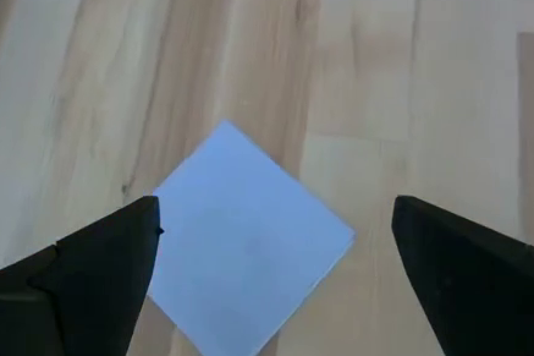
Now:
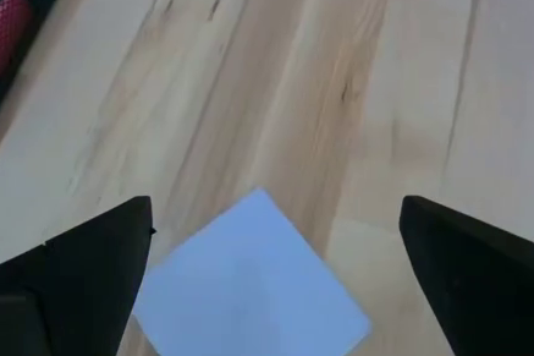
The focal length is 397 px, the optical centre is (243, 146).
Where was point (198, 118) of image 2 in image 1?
[155, 65]
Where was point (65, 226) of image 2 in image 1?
[45, 195]
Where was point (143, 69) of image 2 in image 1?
[94, 28]
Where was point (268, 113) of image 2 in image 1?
[224, 46]
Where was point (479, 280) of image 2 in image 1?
on the gripper
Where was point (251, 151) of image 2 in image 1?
[212, 87]
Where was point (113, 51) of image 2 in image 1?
[61, 17]
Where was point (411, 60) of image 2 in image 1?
out of view
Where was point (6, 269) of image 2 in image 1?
on the gripper
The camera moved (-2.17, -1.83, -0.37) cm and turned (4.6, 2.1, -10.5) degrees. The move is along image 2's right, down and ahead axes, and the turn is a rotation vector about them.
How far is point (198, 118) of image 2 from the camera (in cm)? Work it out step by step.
In image 1: (155, 65)
Lens distortion: small
Corrected for the turn = (155, 65) rotated by (-4.6, -2.1, 10.5) degrees = (154, 81)
Disparity in x = 154 − 198 = -44 px
Pixels from centre = 154 − 243 = -89 px
Depth = (focal length × move right − pixels from centre × move ahead) / disparity = (397 × (-2.17) − (-89) × (-0.37)) / (-44) = (-861.49 − 32.93) / (-44) = -894.42 / (-44) = 20.3 cm
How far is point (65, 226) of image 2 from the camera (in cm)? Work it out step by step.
In image 1: (45, 195)
Lens distortion: small
Corrected for the turn = (45, 195) rotated by (-4.6, -2.1, 10.5) degrees = (16, 189)
Disparity in x = 16 − 65 = -49 px
Pixels from centre = 16 − 243 = -227 px
Depth = (focal length × move right − pixels from centre × move ahead) / disparity = (397 × (-2.17) − (-227) × (-0.37)) / (-49) = (-861.49 − 83.99) / (-49) = -945.48 / (-49) = 19.3 cm
